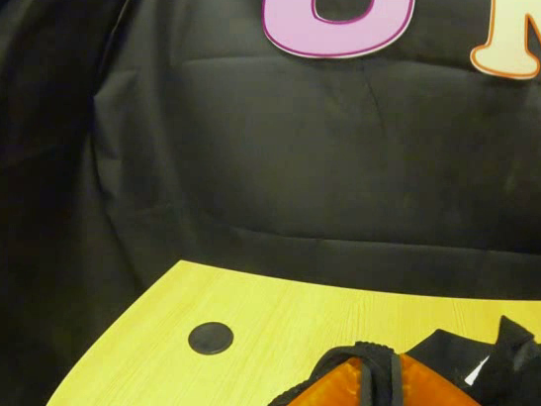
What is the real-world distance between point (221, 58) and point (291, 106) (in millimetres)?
173

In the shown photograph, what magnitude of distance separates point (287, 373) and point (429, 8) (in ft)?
1.776

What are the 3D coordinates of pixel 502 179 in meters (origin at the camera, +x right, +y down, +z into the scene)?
(0.341, -0.046, 0.373)

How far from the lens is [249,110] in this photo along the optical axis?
1.656 feet

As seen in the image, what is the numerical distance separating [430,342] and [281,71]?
46.5 cm

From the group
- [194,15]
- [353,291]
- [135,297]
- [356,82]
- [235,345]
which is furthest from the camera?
[135,297]

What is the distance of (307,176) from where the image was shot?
50.2 centimetres

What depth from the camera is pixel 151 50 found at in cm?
56.1

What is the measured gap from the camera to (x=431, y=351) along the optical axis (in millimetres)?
233

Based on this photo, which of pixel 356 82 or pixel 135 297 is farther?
pixel 135 297

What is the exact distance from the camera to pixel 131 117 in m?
0.603

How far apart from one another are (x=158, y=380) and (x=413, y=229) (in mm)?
437

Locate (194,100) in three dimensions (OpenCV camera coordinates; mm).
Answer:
(-154, -208, 546)

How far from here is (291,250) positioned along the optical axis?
1.869ft

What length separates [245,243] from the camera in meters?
0.610

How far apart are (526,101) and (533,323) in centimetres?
35.3

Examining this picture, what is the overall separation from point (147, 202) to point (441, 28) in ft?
2.141

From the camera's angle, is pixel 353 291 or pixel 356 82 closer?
pixel 353 291

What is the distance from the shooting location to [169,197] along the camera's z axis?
2.156 feet

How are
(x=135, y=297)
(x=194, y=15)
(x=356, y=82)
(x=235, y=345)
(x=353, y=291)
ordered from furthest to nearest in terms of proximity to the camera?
(x=135, y=297) > (x=194, y=15) > (x=356, y=82) > (x=353, y=291) > (x=235, y=345)

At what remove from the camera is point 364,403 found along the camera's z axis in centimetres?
8.3

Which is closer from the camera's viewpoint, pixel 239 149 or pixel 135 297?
pixel 239 149

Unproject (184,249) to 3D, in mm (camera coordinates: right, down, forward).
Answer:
(-203, 112, 697)
